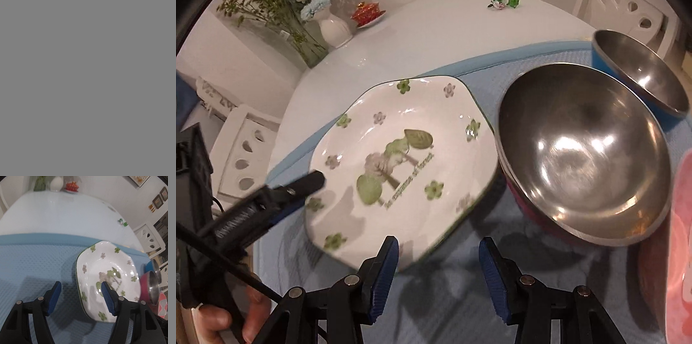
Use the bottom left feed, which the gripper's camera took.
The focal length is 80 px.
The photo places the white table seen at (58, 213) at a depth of 23.8 cm.
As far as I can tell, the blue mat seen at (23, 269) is 11.3 cm from the camera.
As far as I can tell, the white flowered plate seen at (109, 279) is 17.2 cm from the camera.
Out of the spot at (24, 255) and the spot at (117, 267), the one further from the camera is the spot at (117, 267).
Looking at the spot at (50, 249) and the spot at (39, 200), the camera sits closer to the spot at (50, 249).
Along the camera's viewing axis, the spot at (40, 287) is 11.3 cm out.
